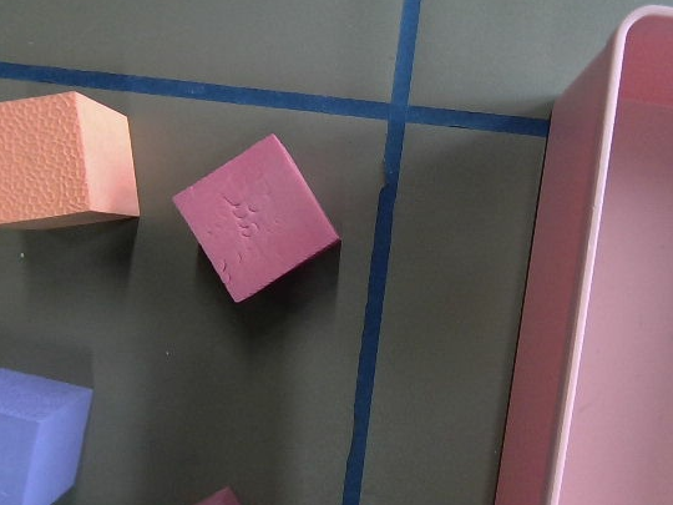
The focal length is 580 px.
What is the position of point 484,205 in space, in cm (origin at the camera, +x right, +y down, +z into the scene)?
(8.6, -2.8, 33.4)

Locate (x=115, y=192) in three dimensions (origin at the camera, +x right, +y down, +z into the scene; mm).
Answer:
(-120, -33, 312)

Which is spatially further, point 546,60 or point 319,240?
point 546,60

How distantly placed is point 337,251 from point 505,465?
154 mm

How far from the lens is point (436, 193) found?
13.17 inches

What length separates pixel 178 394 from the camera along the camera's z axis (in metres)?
0.346

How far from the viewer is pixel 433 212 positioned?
1.099ft

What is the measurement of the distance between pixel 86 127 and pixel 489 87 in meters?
0.220

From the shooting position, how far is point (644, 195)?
32.8 centimetres

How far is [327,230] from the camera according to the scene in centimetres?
28.1

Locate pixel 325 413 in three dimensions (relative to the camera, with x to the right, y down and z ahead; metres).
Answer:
(-0.006, 0.095, 0.342)

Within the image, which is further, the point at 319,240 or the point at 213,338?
the point at 213,338

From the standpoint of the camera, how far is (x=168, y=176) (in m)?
0.341

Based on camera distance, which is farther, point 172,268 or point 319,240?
point 172,268

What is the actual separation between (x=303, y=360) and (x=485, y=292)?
114 mm

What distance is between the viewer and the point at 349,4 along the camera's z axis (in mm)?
333

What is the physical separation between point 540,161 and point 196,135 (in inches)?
7.93

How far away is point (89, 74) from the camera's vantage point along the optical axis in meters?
0.341

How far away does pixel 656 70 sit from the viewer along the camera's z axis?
28.2cm

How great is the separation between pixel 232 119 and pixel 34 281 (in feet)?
0.506

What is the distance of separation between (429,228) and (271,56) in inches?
5.39
